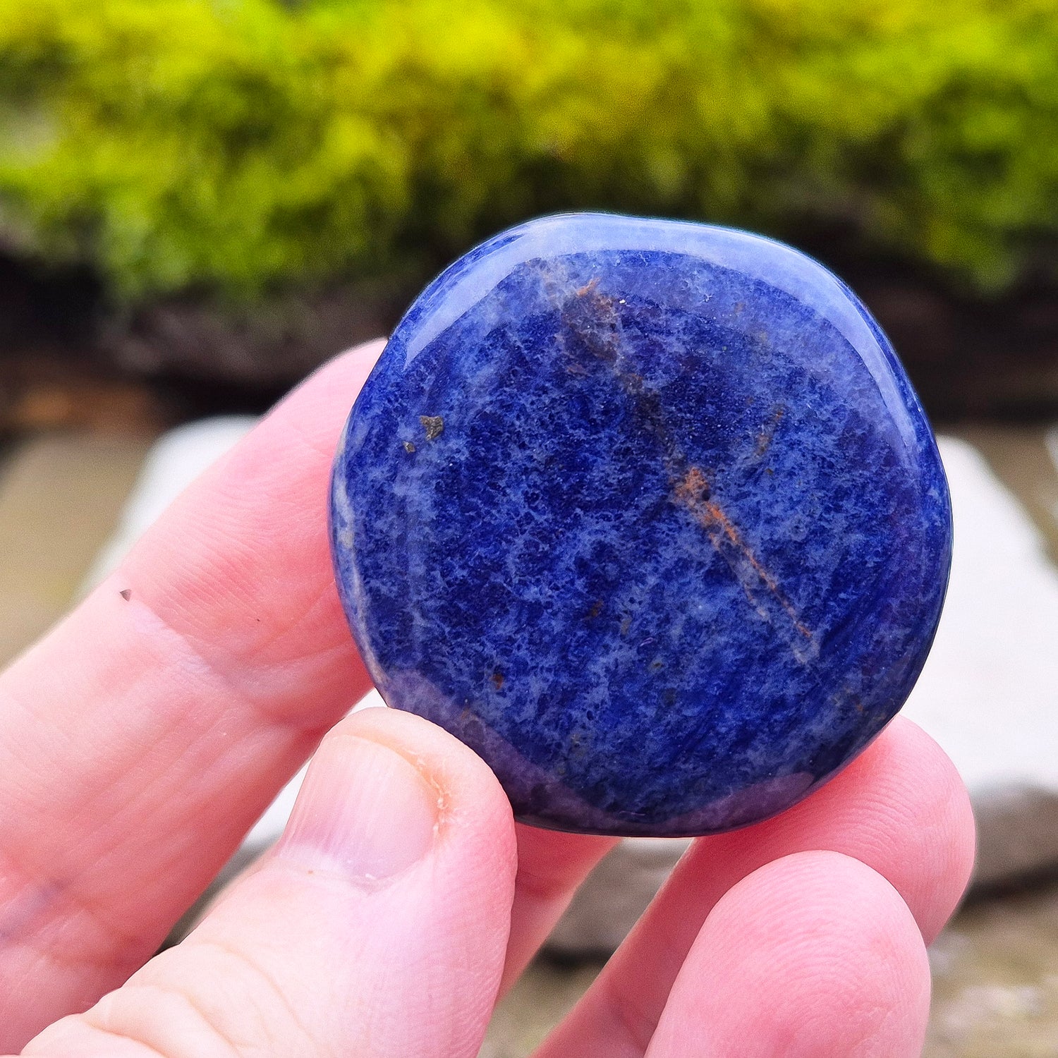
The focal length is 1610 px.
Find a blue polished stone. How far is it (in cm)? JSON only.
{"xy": [645, 523], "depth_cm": 11.9}
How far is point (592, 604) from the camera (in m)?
0.119
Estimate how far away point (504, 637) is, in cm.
12.0
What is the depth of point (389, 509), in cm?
12.1
